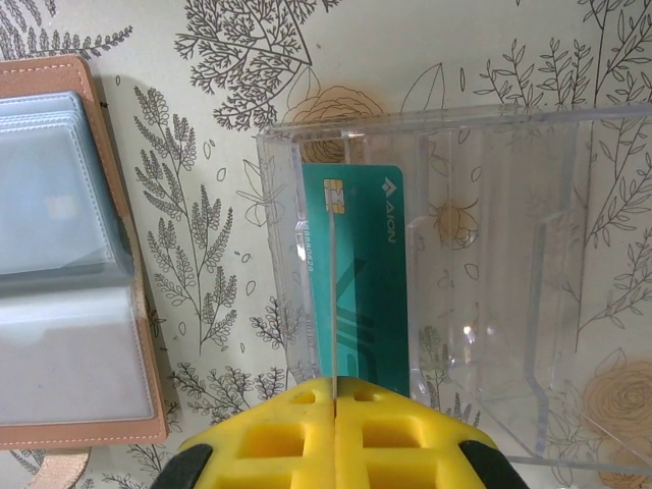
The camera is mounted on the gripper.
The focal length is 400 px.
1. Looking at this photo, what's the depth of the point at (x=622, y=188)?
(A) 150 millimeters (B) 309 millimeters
A
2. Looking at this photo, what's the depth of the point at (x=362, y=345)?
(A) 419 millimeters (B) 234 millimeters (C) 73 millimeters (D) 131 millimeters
D
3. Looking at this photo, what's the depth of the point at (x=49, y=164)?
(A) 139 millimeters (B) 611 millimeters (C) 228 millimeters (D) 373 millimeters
A
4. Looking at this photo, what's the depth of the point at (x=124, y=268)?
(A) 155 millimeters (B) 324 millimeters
A
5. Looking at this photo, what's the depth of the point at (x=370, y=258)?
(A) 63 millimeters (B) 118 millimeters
B
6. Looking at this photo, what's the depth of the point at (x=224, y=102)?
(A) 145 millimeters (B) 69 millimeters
A
